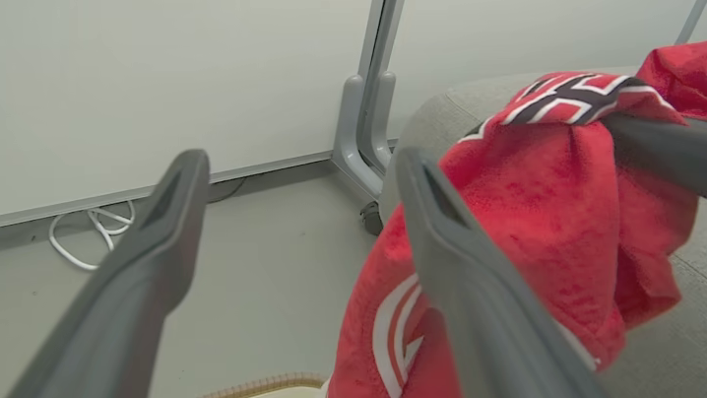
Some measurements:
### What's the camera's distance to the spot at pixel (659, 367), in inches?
Around 16.8 inches.

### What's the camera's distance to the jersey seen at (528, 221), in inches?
Around 7.1 inches.

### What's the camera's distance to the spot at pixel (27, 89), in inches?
Around 23.0 inches.

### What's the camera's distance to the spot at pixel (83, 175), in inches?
Around 27.7 inches.

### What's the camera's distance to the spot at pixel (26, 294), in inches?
Around 26.4 inches.

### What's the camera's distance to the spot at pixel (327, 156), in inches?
Around 38.5 inches.

